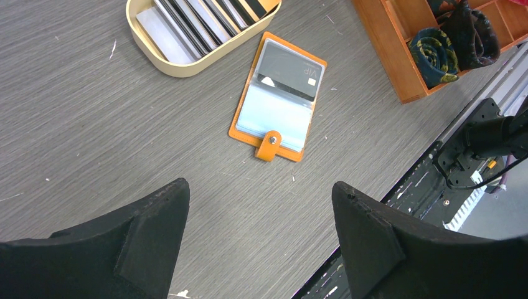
What's the approach distance from the fingertips to the card holder at column 266, row 142? Roughly is fine.
Around 14 cm

